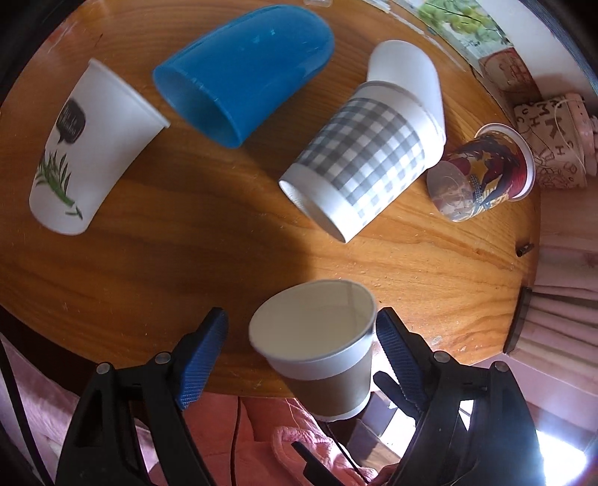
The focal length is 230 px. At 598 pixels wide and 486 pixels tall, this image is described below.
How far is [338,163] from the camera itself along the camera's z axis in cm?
10.0

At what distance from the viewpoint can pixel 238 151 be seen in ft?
0.442

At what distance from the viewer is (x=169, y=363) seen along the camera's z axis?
0.069 metres

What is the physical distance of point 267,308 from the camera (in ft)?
0.405

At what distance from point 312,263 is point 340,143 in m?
0.083

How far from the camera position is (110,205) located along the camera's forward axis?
0.367ft

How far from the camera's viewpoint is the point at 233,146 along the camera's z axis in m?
0.117

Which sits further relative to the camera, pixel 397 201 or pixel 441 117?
pixel 397 201

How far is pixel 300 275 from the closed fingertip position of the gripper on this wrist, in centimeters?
3.0

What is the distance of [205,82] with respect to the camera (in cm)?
7.3

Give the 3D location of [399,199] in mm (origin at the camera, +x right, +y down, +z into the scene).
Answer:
(82, -42, 173)

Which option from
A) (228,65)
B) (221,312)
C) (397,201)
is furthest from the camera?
(397,201)

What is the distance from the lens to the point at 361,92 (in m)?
0.107

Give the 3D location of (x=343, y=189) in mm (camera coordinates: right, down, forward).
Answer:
(20, -27, 101)

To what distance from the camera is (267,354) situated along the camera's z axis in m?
0.095

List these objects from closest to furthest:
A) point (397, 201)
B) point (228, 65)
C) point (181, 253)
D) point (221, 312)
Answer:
point (228, 65)
point (221, 312)
point (181, 253)
point (397, 201)

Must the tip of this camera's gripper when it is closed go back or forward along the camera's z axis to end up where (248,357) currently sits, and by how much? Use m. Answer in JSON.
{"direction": "forward", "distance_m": 0.019}

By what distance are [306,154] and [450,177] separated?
0.123m

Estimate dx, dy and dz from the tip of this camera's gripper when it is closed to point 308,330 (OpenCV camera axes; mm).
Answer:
(5, 3, -27)

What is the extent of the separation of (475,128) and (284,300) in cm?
32.3

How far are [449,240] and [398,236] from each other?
0.242ft

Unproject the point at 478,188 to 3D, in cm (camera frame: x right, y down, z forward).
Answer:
(13.6, -4.6, 13.1)

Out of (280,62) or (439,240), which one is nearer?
(280,62)

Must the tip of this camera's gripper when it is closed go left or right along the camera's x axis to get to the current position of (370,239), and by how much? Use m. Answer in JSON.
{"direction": "right", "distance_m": 0.054}

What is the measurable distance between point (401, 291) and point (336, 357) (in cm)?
11.9

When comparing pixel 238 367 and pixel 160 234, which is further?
pixel 238 367

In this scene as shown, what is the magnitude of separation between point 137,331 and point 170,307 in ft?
0.117
